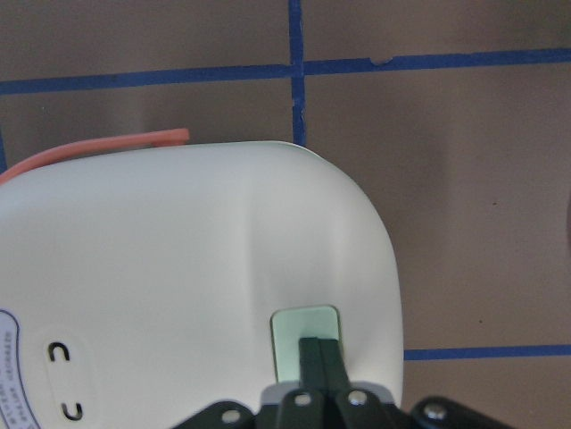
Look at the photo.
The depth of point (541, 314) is 0.35 m.
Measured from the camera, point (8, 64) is 0.31 m away.
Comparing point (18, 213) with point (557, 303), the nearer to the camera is point (18, 213).
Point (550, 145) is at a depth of 0.32 m.
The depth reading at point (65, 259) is 0.15 m.
